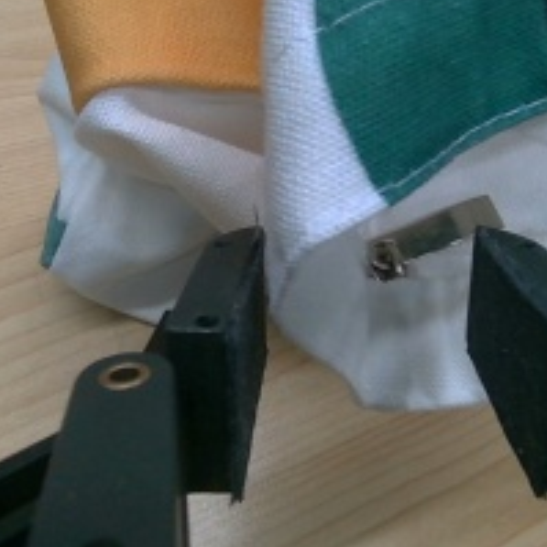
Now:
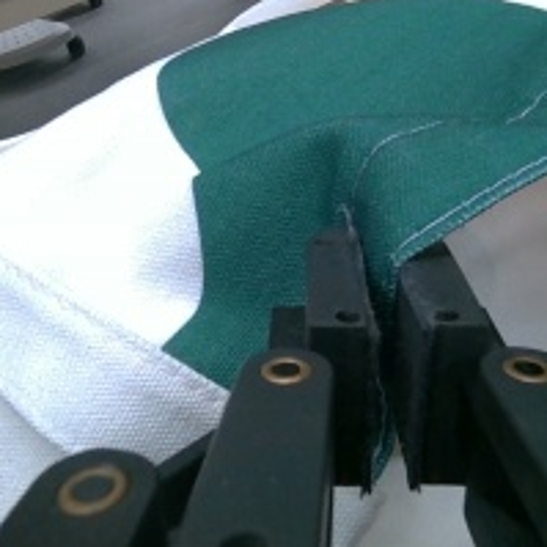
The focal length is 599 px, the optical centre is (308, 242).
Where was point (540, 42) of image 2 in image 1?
out of view
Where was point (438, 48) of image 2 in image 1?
out of view
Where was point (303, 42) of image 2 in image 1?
out of view
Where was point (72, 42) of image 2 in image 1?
out of view
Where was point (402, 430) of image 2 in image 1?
on the gripper
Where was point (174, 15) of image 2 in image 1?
out of view
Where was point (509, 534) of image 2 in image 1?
on the gripper
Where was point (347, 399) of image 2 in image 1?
on the gripper
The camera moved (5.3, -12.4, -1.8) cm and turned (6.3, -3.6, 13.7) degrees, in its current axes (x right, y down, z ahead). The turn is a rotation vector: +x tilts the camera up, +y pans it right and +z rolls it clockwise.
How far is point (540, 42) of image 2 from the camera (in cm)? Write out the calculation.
Same point in image 1: out of view, so can't triangulate
Estimated depth ~ 15.0 cm
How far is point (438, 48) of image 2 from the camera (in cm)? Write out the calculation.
Same point in image 1: out of view, so can't triangulate
Estimated depth ~ 16.4 cm
